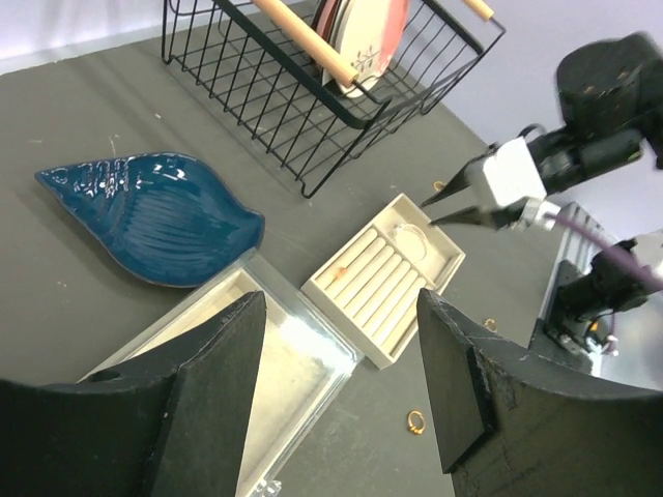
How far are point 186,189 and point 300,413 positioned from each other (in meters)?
0.27

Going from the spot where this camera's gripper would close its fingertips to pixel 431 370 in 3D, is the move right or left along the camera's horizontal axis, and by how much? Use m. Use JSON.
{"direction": "right", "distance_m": 0.028}

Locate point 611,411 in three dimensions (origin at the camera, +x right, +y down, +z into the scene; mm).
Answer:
(30, 18, 43)

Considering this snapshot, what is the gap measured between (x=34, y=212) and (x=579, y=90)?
1.607 ft

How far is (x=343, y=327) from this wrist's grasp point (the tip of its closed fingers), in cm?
32.0

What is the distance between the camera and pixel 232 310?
12.2 cm

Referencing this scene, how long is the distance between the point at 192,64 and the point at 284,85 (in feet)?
0.46

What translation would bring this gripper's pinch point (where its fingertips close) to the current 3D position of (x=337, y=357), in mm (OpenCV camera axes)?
(-1, 79, 218)

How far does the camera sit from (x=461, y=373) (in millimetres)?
95

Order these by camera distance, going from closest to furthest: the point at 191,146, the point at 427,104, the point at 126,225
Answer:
the point at 126,225, the point at 191,146, the point at 427,104

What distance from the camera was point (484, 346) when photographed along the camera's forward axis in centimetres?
9.2

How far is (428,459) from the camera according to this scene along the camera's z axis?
43.8cm

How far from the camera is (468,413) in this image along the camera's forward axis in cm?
8.9

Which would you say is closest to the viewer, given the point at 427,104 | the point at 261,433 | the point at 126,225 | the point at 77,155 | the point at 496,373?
the point at 496,373

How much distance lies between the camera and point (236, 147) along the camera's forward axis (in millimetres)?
536

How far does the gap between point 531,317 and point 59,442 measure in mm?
687

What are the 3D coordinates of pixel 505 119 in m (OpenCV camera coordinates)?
(0.364, -0.280, 0.869)

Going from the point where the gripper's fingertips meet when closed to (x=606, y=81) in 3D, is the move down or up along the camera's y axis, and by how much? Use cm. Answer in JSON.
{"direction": "up", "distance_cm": 14.6}

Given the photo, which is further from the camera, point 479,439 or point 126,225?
point 126,225

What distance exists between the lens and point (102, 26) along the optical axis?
0.53 m

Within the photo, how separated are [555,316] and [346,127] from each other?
1.500 feet

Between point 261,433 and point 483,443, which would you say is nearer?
point 483,443

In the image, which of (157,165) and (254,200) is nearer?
(157,165)

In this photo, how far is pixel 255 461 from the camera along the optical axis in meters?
0.32

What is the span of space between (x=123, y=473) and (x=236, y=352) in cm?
5.1

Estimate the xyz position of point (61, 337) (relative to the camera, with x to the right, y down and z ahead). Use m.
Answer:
(-0.235, 0.075, 0.342)

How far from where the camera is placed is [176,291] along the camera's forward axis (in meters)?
0.41
